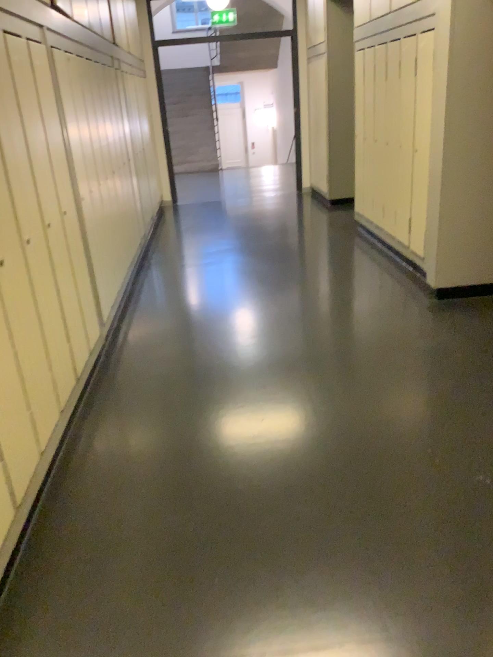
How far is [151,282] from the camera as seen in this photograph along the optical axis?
4.78 meters

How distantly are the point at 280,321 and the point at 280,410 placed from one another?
1.19 metres

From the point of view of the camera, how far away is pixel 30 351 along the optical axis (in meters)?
2.14

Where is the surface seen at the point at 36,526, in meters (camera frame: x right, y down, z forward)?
(-0.80, 0.78, 2.09)

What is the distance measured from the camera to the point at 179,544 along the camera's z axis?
1.96 m

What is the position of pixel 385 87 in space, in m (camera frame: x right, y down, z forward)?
(1.20, -2.00, 4.68)

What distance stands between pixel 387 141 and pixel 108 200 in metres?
2.46

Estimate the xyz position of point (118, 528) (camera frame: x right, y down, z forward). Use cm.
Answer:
(-48, 77, 204)

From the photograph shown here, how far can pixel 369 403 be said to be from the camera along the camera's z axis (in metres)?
2.73

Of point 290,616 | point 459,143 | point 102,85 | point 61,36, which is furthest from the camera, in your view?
point 102,85

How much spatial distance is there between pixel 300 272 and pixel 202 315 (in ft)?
3.83

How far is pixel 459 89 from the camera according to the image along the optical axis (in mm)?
3391

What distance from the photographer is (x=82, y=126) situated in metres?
3.42

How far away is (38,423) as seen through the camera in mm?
2189

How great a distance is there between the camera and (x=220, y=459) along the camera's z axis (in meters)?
2.40

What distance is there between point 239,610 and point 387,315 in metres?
2.47

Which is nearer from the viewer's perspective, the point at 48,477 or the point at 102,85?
the point at 48,477

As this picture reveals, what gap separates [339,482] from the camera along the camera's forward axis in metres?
2.19

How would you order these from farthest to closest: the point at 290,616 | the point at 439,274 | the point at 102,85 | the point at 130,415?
1. the point at 102,85
2. the point at 439,274
3. the point at 130,415
4. the point at 290,616

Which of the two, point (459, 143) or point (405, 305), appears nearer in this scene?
point (459, 143)

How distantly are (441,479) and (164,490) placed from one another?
1.11 m

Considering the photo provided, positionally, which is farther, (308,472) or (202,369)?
(202,369)

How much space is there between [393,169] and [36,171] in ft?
10.6
